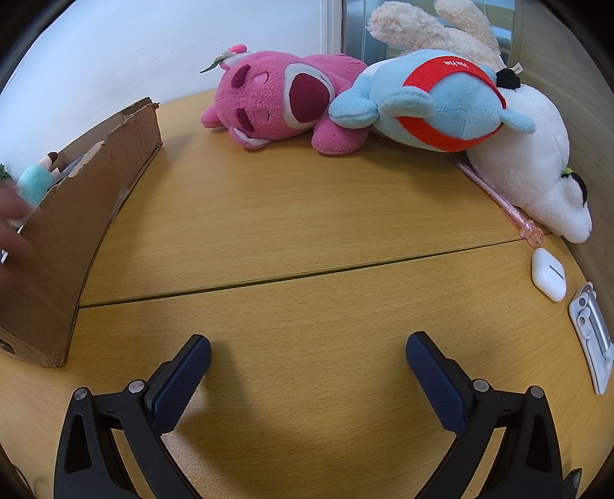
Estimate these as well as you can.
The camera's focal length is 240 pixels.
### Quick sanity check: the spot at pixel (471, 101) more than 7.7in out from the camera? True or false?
False

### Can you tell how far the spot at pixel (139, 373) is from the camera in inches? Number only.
4.0

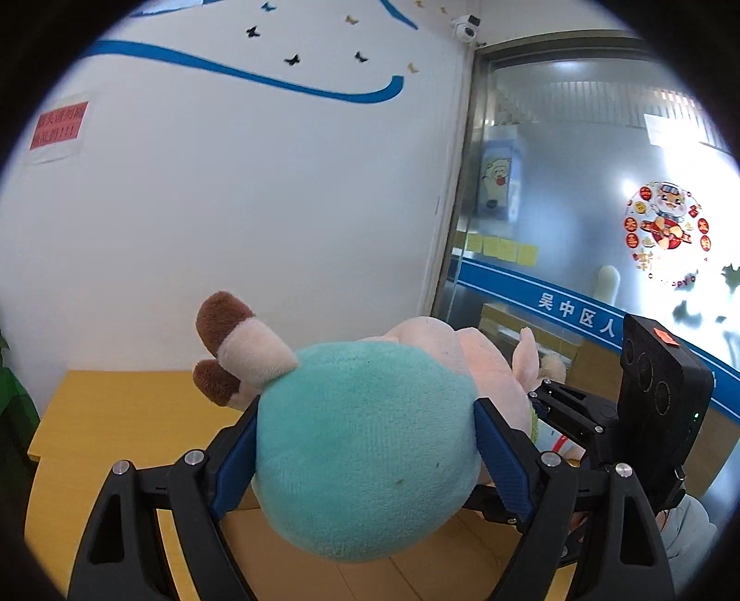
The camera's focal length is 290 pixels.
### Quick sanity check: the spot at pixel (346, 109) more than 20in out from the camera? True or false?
True

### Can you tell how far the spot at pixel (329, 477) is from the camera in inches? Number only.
3.2

